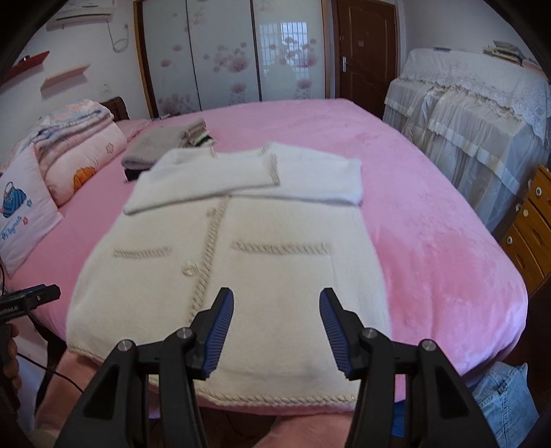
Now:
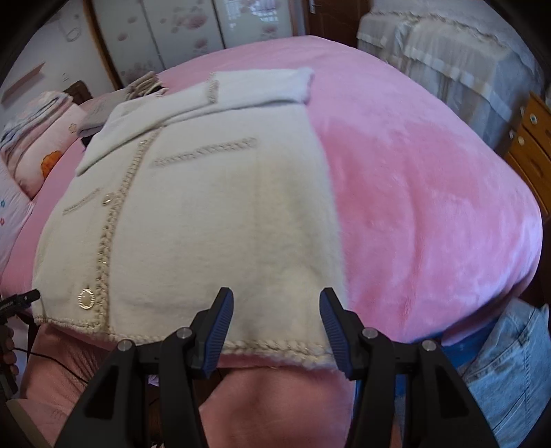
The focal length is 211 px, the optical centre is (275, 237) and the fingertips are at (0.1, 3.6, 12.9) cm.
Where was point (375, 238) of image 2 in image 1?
[408, 333]
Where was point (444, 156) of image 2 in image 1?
[458, 265]
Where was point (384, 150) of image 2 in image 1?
[419, 262]
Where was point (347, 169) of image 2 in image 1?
[393, 279]
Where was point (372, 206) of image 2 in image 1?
[408, 310]
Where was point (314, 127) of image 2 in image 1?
[370, 236]
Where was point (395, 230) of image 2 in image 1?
[420, 326]
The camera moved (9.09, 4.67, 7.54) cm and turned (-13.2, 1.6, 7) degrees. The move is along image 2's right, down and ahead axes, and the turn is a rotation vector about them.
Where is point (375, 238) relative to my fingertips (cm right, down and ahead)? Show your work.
Match in image 1: (408, 333)
Lens distortion: too large to triangulate
Depth by eye ≈ 15.4 cm
Right of the camera ≈ 7.9 cm
Down from the camera ≈ 0.1 cm
From the fingertips = (right, down, depth) − fingertips = (7.9, 0.1, 15.4) − (0.1, 3.6, 12.9) = (7.8, -3.5, 2.5) cm
Would closing now pinch that exact spot? no
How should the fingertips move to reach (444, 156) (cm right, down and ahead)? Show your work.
Match in image 1: (458, 265)
Lens distortion: too large to triangulate
Depth by eye ≈ 17.5 cm
Right of the camera ≈ 19.8 cm
Down from the camera ≈ -9.5 cm
From the fingertips = (right, down, depth) − fingertips = (19.8, -9.5, 17.5) − (0.1, 3.6, 12.9) = (19.7, -13.1, 4.6) cm
Would closing now pinch that exact spot? no
